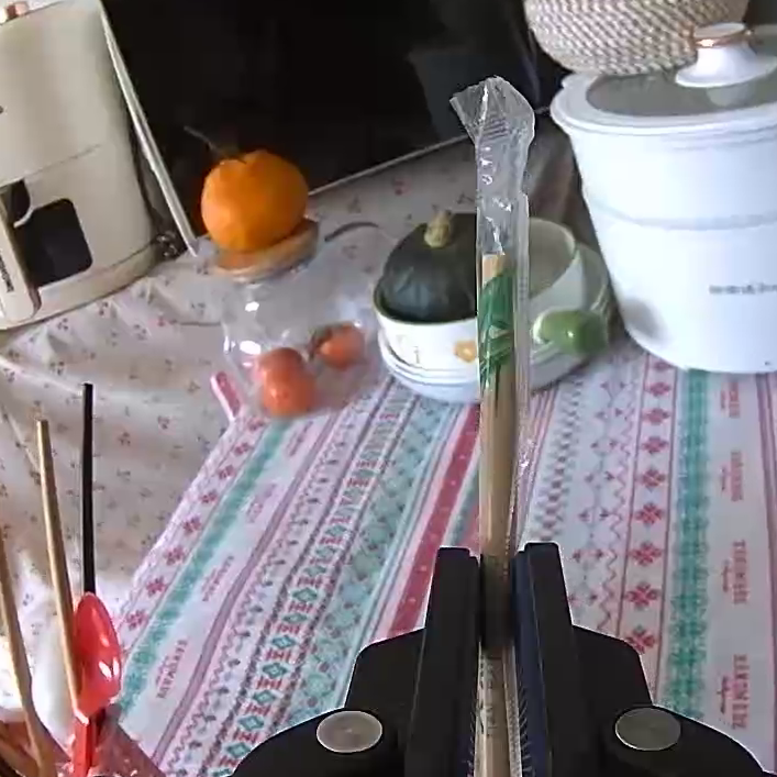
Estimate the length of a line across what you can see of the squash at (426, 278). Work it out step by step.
Actual span: about 7.3 cm
Edge pixels: (423, 323), (430, 221)
Span in pixels = sqrt((430 - 423)^2 + (323 - 221)^2) = 102 px
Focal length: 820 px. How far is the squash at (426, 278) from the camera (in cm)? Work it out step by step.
Distance from the camera = focal length * actual span / span in pixels = 820 * 7.3 / 102 = 58.7 cm
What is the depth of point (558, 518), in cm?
46.0
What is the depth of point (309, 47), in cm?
65.5
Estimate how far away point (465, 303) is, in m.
0.547
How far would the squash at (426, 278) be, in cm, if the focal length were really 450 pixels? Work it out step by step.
Distance from the camera = focal length * actual span / span in pixels = 450 * 7.3 / 102 = 32.2 cm
